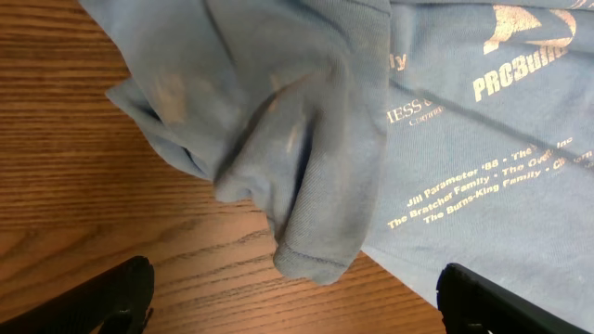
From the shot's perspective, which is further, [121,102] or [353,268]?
[353,268]

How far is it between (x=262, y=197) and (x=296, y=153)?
30mm

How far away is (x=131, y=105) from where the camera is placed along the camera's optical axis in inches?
4.81

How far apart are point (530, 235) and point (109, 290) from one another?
23.6cm

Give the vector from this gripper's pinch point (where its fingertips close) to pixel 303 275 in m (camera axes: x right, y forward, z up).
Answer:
(0.004, 0.041, -0.015)

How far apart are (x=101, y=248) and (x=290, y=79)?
136mm

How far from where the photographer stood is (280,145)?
12.0 centimetres

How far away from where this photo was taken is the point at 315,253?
13.2 centimetres

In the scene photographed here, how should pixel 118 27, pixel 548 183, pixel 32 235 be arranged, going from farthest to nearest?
pixel 548 183, pixel 32 235, pixel 118 27

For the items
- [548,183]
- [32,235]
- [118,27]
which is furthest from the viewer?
[548,183]

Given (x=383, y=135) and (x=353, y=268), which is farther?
(x=353, y=268)

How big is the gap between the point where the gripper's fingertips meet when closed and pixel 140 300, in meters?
0.047

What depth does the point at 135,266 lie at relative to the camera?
0.283 feet

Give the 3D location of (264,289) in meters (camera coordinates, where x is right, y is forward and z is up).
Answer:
(-0.021, 0.190, -0.077)

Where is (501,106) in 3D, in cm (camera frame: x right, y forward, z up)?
(11.4, 16.8, 3.5)

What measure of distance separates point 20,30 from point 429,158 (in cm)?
19.7

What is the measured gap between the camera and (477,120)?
0.536ft

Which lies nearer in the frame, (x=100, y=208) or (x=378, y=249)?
(x=100, y=208)

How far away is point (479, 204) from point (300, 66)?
0.462 ft

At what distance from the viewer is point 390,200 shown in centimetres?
17.1

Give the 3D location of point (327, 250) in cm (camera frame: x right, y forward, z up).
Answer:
(1.3, 13.3, -3.6)

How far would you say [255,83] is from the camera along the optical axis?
0.125 m

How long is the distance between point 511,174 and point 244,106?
15.9 cm

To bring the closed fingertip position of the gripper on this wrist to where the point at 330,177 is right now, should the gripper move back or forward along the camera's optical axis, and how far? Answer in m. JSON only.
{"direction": "forward", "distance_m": 0.026}

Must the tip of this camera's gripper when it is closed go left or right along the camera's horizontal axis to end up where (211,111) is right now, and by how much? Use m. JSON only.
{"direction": "left", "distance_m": 0.035}

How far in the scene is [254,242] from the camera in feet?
0.580

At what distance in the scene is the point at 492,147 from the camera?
167mm
